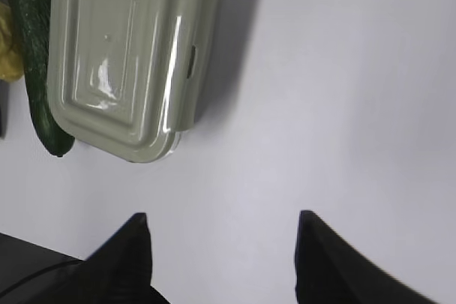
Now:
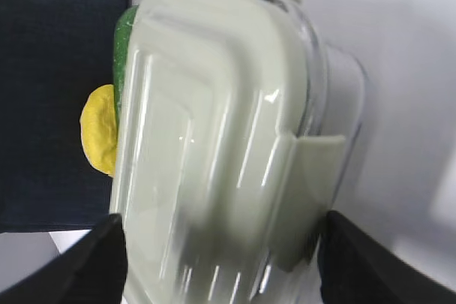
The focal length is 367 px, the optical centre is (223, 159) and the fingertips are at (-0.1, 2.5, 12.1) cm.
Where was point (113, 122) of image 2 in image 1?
[2, 27]
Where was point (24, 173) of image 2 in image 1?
out of view
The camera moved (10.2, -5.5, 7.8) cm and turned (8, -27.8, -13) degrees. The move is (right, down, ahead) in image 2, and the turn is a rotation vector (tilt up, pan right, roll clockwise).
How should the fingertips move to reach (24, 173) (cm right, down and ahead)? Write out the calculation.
In image 1: out of view, so can't triangulate
Depth ~ 27.4 cm
Right of the camera ~ -14.7 cm
Down from the camera ~ 1.0 cm
From the fingertips = (right, down, depth) - fingertips = (-14.7, 1.0, 27.4) - (-0.1, 2.5, 12.1) = (-14.6, -1.5, 15.3) cm
Between the fingers? no
